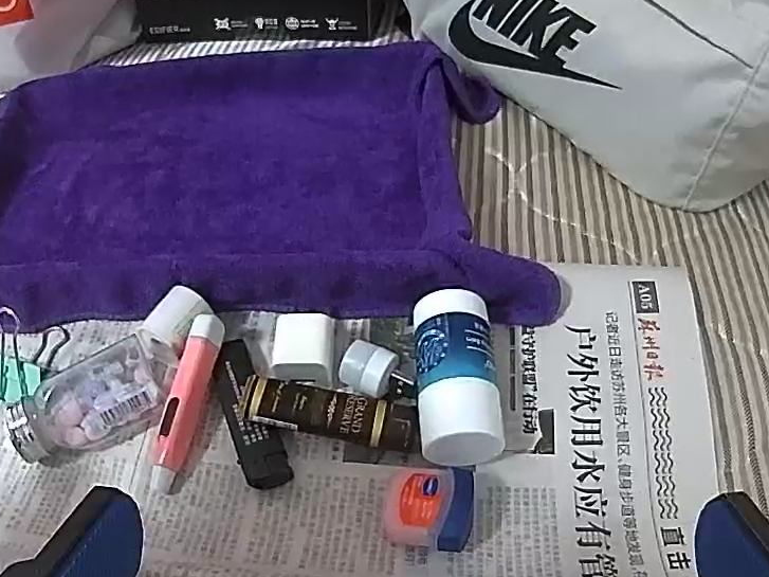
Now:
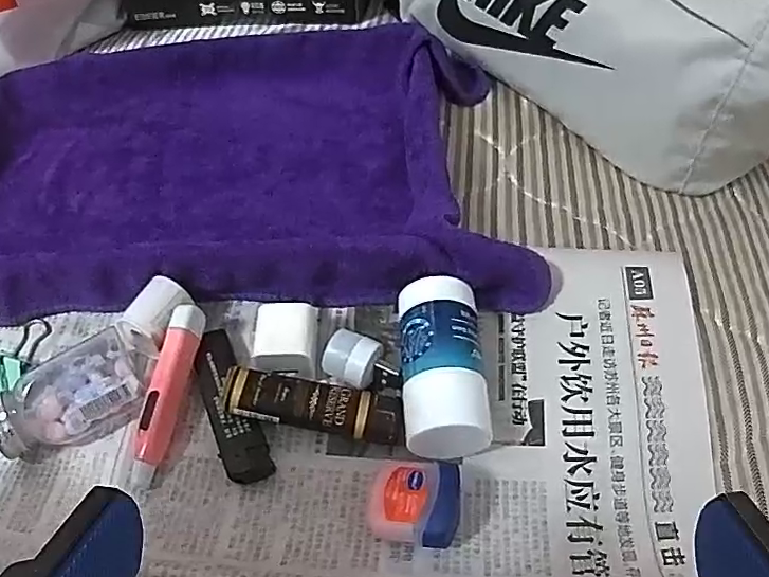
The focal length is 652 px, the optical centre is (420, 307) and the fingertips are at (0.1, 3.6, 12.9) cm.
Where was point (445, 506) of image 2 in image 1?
[459, 512]
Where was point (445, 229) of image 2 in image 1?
[459, 244]
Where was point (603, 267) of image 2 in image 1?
[611, 281]
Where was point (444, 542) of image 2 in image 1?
[458, 546]
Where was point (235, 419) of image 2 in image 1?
[254, 426]
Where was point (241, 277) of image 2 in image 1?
[259, 289]
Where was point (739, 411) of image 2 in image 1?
[743, 421]
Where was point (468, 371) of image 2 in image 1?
[481, 380]
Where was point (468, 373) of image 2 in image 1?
[481, 383]
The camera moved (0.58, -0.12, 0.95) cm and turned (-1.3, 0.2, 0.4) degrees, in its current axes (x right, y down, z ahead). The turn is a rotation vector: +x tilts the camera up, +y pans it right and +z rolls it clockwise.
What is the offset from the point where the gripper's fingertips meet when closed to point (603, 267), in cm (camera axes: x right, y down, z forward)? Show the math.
Same point in image 1: (611, 281)
Lens distortion: small
With the camera's turn undone = (611, 281) rotated by (1.3, -0.2, -0.4) degrees = (609, 265)
Disparity in x = 609 − 603 = 6 px, too small to triangulate
Depth ≈ 33.0 cm
Right of the camera ≈ 9.5 cm
Down from the camera ≈ -2.1 cm
Offset = (right, down, depth) − fingertips = (9.5, -2.1, 33.0) − (0.1, 3.6, 12.9) = (9.4, -5.7, 20.1) cm
Would closing now pinch that exact spot? no
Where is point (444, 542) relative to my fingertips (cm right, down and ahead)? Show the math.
Same point in image 1: (458, 546)
Lens distortion: too large to triangulate
Depth ≈ 24.1 cm
Right of the camera ≈ 0.9 cm
Down from the camera ≈ 9.1 cm
Offset = (right, down, depth) − fingertips = (0.9, 9.1, 24.1) − (0.1, 3.6, 12.9) = (0.8, 5.5, 11.2) cm
Would closing now pinch that exact spot? no
